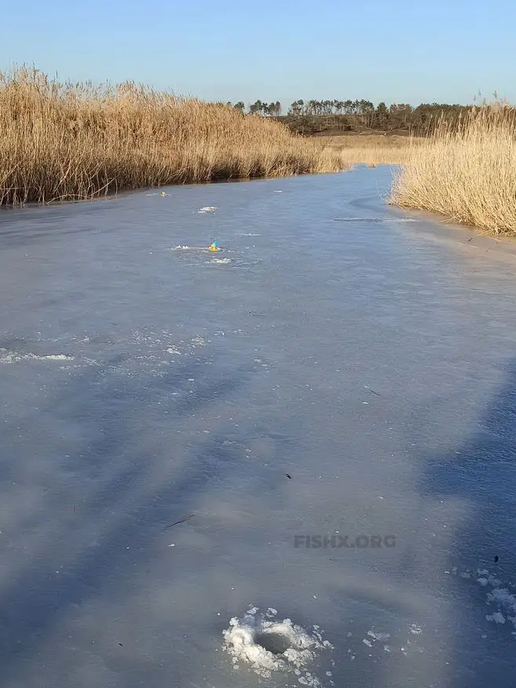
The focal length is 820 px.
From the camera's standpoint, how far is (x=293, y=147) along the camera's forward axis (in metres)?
19.2

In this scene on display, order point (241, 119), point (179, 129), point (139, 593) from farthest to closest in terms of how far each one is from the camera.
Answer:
point (241, 119)
point (179, 129)
point (139, 593)

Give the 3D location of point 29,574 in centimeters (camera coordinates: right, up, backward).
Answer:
(-42, -43, -150)

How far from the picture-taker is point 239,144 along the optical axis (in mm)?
16241

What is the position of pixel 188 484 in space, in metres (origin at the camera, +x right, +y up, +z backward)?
(-0.16, -0.33, -1.91)

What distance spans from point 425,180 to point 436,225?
5.15 ft

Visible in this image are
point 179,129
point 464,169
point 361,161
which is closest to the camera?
point 464,169

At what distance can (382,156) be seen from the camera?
2620cm

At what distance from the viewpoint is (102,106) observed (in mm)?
13049

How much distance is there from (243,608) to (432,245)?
528cm

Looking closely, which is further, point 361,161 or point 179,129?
point 361,161

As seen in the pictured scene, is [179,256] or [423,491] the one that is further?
[179,256]

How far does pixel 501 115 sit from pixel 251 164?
7608 millimetres

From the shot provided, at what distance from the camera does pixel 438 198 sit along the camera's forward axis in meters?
9.01

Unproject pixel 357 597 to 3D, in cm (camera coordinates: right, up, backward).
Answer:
(17, -45, -150)

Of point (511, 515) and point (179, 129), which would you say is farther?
point (179, 129)

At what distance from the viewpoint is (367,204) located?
33.0 feet

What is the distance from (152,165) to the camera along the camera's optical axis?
12.7 meters

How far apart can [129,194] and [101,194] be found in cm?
48

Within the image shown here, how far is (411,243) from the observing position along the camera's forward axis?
6.47 meters

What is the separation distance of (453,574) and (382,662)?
33 cm

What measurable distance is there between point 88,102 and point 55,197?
353 centimetres

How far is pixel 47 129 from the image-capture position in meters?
9.99
